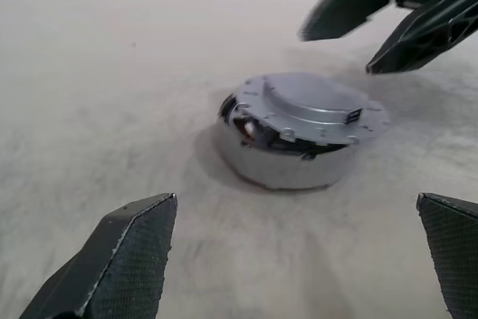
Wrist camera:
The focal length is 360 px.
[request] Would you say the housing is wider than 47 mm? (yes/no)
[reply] Yes.
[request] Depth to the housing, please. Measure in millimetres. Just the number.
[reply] 184
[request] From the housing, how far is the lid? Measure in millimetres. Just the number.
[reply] 29
